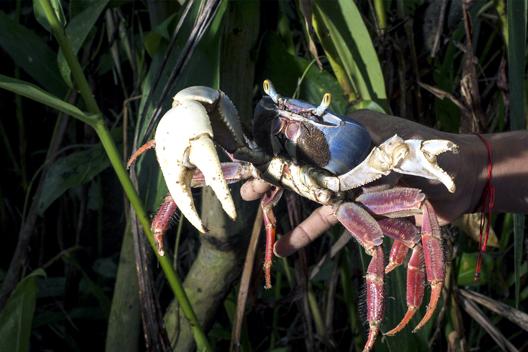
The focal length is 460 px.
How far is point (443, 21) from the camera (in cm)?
36.4
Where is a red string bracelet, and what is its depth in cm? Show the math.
Position in the image: (482, 210)
Opposite edges: (476, 280), (483, 137)
Size in the image = sqrt((483 - 476)^2 + (280 - 137)^2) = 143 px
True size ≈ 10.0 cm
Distance = focal length * true size / size in the image = 460 * 10.0 / 143 = 32.2 cm
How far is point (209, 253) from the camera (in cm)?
40.8
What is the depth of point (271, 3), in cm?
40.9
